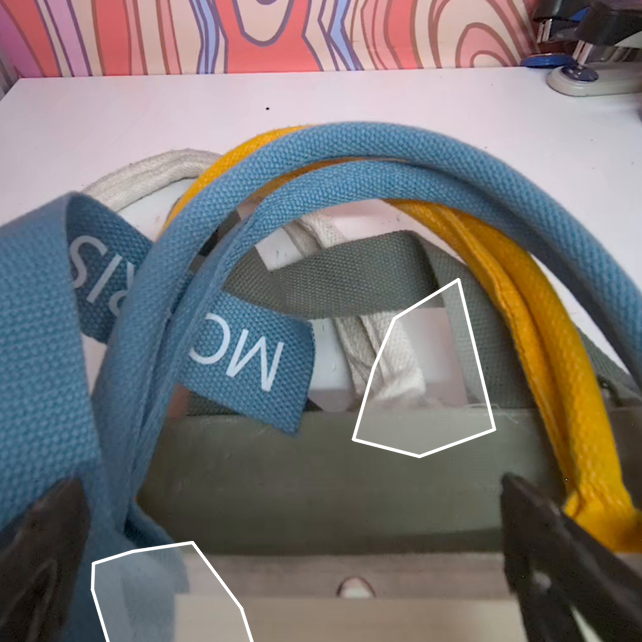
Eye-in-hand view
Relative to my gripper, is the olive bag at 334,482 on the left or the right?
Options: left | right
right
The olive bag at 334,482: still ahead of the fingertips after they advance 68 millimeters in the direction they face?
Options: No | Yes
No
